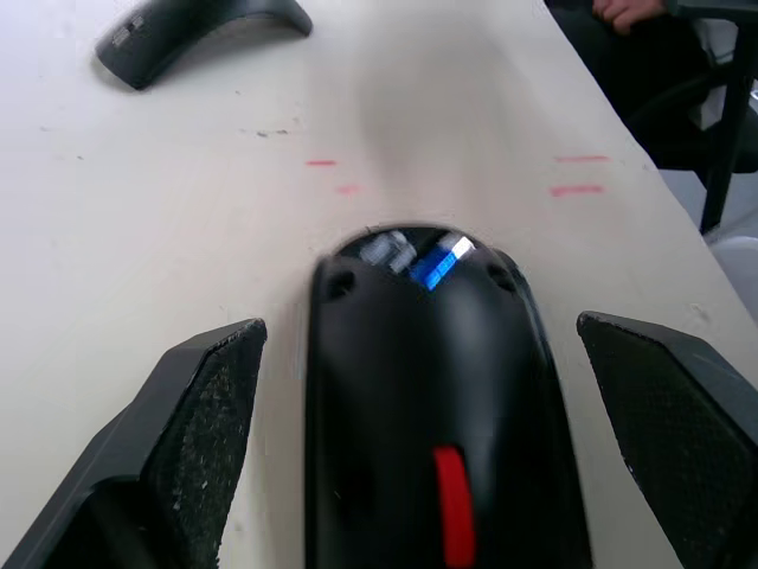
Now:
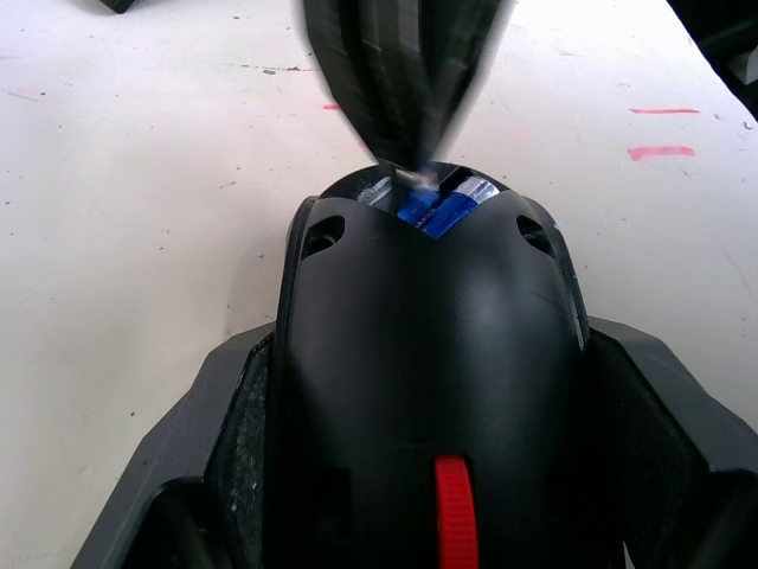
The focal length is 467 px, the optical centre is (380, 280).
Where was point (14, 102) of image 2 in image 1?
[56, 164]
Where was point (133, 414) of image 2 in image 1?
hidden
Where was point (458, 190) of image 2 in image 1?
moved
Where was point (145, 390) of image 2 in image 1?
hidden
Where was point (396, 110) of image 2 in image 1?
moved
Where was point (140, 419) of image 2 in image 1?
hidden
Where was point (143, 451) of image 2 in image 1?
on the gripper
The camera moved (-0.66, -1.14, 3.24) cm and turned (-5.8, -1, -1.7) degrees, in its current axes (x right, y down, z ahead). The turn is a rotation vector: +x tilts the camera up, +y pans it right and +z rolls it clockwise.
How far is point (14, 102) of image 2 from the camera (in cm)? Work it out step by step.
Match in image 1: (56, 164)
Lens distortion: small
Without the rotation = (56, 164) rotated by (5.8, 1, 1.7) degrees = (62, 104)
Parallax in x = 62 - 14 = 48 px
Pixels from centre = 62 - 380 = -318 px
Depth = (focal length * move right - pixels from centre * move ahead) / parallax = (467 * (-0.66) - (-318) * 3.24) / 48 = (-308.22 - (-1030.32)) / 48 = 722.1 / 48 = 15.0 cm
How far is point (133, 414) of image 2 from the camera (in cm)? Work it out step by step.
Match in image 1: hidden, so can't triangulate
Estimated depth ~ 9.7 cm
